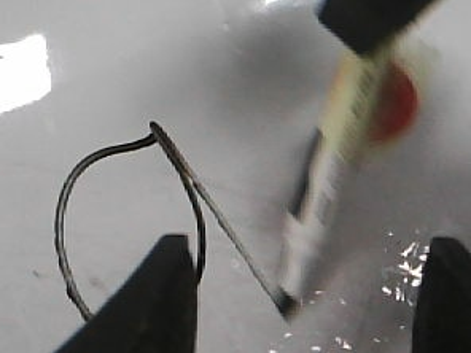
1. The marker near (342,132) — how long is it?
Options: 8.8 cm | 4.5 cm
8.8 cm
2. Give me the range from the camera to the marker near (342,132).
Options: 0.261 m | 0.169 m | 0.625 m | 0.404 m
0.261 m
